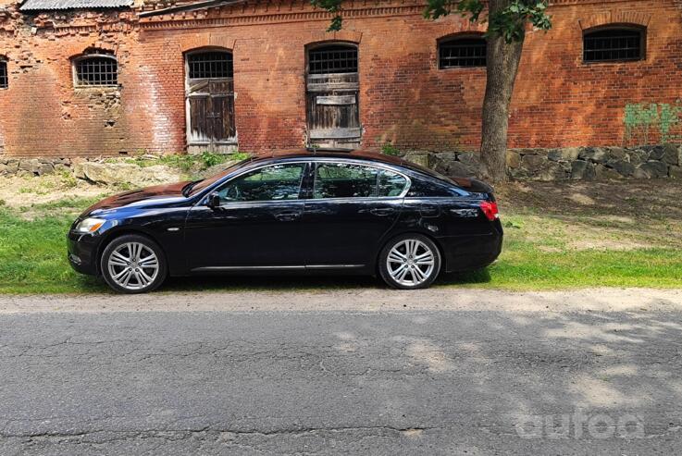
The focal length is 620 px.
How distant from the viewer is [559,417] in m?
3.75

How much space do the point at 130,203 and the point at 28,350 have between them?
228cm

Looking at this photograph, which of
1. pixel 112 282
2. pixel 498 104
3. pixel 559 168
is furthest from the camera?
pixel 559 168

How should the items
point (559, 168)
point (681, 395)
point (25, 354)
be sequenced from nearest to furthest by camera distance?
point (681, 395) → point (25, 354) → point (559, 168)

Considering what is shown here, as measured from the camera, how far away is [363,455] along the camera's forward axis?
3305 mm

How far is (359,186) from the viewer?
276 inches

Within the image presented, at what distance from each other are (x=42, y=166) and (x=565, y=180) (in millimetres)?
14469

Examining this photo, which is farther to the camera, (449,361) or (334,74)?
(334,74)

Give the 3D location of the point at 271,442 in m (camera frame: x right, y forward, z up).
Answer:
(-0.39, 3.45, -1.19)

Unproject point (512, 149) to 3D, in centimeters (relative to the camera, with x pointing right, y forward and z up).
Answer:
(439, 1595, 202)

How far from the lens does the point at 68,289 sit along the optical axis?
700cm

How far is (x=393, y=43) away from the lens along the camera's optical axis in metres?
16.1

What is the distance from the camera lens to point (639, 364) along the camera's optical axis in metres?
4.59

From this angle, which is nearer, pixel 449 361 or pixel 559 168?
pixel 449 361

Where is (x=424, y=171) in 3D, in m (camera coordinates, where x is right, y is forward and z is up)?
(0.97, 7.24, 0.66)

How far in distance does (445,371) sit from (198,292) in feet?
11.0

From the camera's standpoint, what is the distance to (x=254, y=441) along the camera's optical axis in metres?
3.46

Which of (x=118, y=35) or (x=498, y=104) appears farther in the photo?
(x=118, y=35)

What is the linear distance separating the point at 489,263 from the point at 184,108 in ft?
41.1

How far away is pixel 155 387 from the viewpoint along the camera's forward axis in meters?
4.19

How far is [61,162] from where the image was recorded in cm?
1794

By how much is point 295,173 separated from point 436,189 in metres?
1.60

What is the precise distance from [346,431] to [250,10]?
49.2 feet
